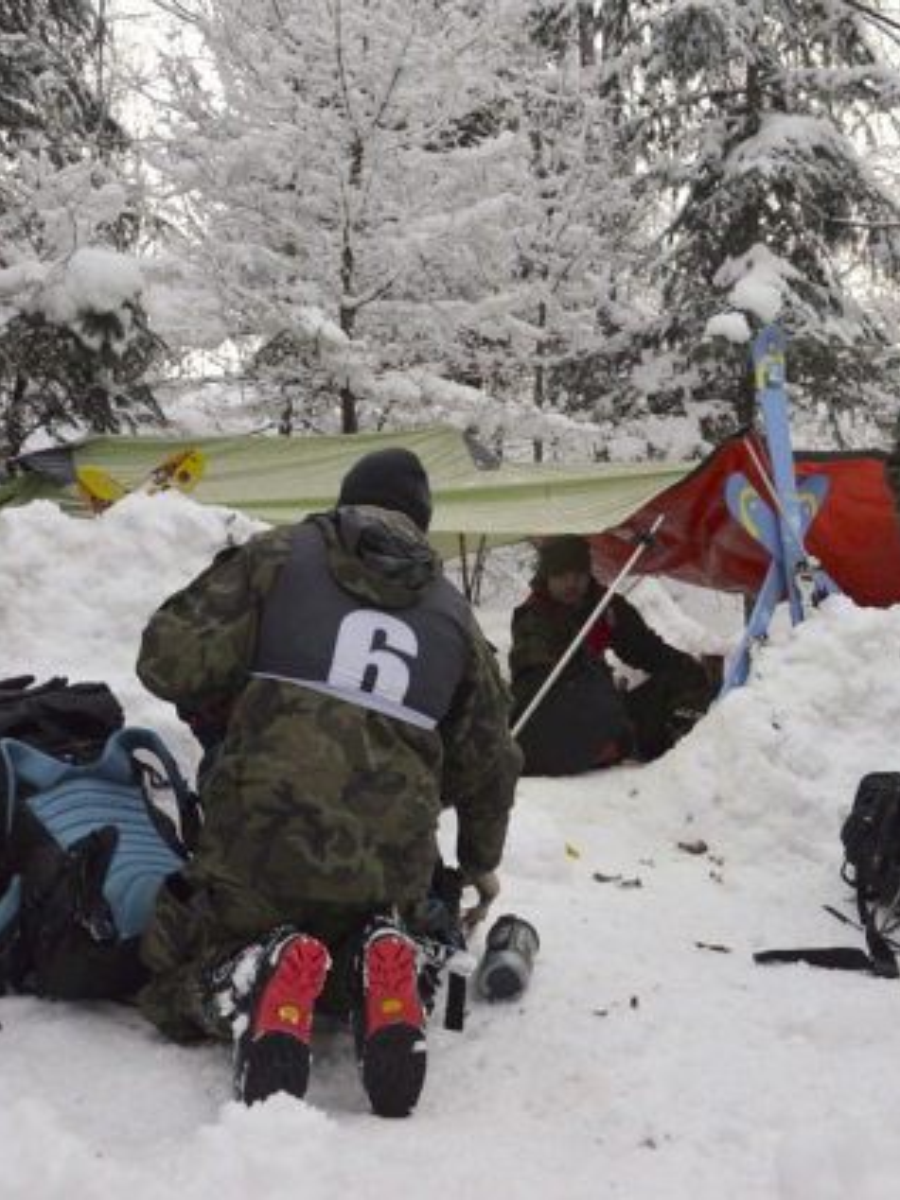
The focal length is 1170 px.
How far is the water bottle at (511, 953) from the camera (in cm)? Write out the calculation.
Edges: (516, 916), (490, 1003)
Physical size ≈ 23.3 cm
Size in the image = √((516 − 490)² + (1003 − 916)²) = 91 px
Depth = focal length × physical size / size in the image = 1170 × 23.3 / 91 = 299.6 cm
